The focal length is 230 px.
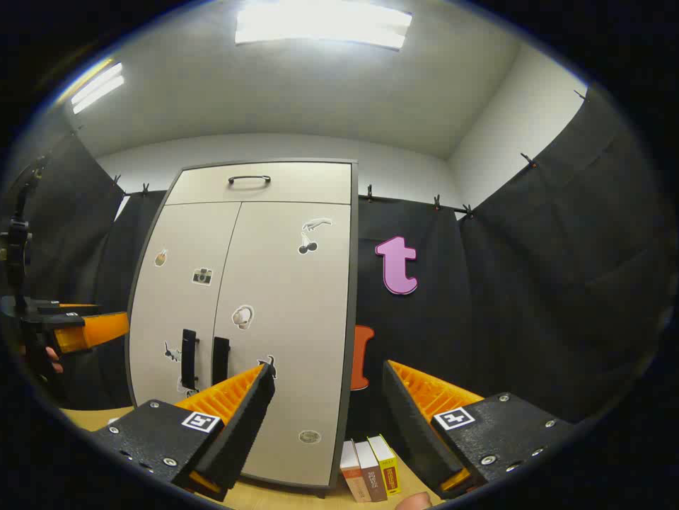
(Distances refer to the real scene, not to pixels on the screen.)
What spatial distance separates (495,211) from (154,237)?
126.5 cm

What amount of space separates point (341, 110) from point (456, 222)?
149.5 centimetres

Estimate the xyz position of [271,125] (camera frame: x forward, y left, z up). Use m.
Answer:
(1.772, 0.627, 1.431)

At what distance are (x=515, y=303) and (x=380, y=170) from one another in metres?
1.591

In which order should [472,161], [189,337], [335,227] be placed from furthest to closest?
1. [472,161]
2. [335,227]
3. [189,337]

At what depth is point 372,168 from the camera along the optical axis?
71.22 inches

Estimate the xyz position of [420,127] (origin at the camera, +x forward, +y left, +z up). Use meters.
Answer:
(1.702, -0.775, 1.344)

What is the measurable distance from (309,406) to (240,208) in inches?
19.73

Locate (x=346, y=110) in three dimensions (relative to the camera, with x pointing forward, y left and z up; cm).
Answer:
(162.3, -8.3, 145.0)

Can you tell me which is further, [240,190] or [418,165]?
[418,165]

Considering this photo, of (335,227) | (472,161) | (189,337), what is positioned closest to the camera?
(189,337)

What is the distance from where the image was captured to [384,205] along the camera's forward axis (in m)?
1.060

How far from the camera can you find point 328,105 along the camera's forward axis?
5.120 ft

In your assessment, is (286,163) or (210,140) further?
(210,140)

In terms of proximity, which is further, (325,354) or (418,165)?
(418,165)

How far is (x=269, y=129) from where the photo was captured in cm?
182.4

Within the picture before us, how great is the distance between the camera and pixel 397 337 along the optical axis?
2.583 feet

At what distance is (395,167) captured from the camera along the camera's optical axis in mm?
1847

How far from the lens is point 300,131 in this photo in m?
1.882

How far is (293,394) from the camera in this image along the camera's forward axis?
33.2 centimetres

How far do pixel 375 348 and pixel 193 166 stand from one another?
3.146 feet

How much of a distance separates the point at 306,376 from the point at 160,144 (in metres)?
2.828

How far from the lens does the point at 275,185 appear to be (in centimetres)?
52.0
